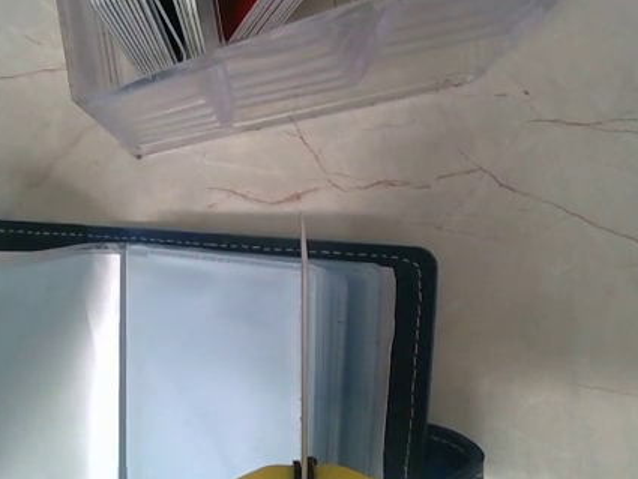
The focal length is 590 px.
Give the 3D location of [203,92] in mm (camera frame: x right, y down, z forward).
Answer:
(-24, -30, 122)

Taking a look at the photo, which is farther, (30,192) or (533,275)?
(30,192)

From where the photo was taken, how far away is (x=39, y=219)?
0.566 ft

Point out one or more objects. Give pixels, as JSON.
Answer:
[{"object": "clear slotted stand", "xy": [317, 57]}, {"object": "thin pale sheet", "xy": [303, 350]}]

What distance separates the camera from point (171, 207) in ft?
0.53

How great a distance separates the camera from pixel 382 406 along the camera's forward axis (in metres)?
0.13

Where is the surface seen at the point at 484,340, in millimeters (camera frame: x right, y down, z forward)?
(40, 24, 143)

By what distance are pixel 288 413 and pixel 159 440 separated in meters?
0.04

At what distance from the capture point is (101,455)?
0.528 ft

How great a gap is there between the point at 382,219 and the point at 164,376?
72 mm

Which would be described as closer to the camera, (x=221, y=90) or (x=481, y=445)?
(x=221, y=90)

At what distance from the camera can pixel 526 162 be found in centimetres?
13.9

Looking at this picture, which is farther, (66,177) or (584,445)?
(66,177)

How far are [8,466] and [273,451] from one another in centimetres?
7.0

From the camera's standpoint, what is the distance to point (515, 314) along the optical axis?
0.14 m

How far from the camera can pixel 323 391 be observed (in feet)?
0.40

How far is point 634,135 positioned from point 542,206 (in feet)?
0.08

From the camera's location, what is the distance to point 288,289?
5.32 inches
